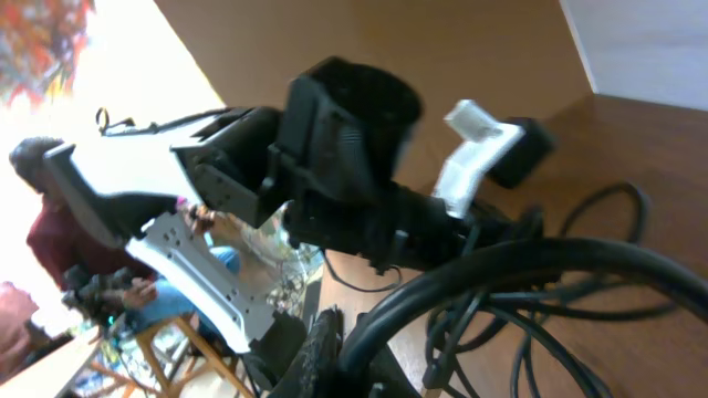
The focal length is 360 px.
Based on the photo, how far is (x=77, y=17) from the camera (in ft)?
7.029

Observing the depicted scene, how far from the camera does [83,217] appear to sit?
371 millimetres

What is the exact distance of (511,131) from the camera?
22.7 centimetres

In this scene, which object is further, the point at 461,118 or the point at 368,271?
the point at 368,271

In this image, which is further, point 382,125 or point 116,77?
point 116,77

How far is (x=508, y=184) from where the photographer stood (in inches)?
9.31

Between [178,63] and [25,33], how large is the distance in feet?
2.996

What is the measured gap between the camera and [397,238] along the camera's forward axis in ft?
0.766

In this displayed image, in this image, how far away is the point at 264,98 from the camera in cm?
88.2

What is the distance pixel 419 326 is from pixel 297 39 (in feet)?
2.210

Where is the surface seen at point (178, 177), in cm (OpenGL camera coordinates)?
(-12.5, 1.6, -26.1)

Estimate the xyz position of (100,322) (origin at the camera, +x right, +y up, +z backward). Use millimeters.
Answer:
(-971, -478, -1378)

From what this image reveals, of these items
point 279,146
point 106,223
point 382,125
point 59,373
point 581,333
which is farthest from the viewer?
point 59,373

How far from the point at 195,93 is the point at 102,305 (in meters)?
1.425

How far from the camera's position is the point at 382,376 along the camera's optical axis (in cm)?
6.1

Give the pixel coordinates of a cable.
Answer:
[498,276]

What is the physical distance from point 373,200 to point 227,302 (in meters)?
0.309

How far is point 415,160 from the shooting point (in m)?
0.944
